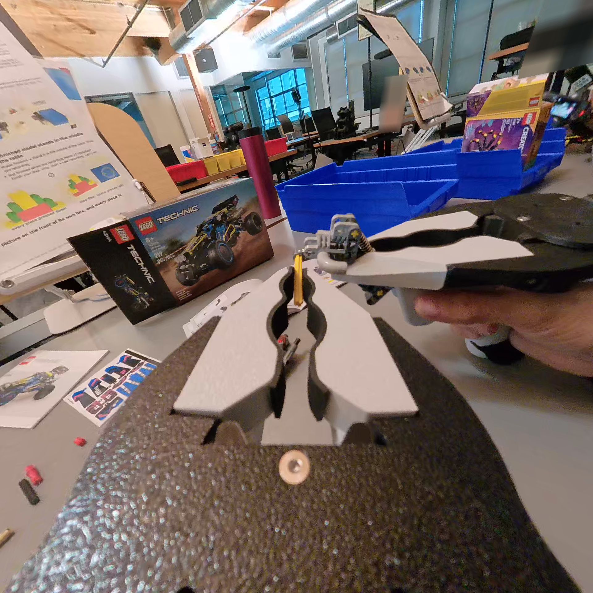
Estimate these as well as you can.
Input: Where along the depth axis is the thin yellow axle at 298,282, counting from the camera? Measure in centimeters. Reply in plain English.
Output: The distance between the lens and the thin yellow axle at 298,282 is 13.0 cm.
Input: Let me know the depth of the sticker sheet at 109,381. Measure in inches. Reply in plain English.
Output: Along the camera's viewing axis, the sticker sheet at 109,381 is 11.2 in out.
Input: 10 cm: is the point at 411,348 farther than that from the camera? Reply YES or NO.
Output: NO
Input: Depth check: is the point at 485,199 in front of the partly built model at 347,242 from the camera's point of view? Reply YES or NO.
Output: NO
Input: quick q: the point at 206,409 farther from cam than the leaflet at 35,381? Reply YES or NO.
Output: NO
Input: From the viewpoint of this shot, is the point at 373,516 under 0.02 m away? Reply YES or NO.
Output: NO
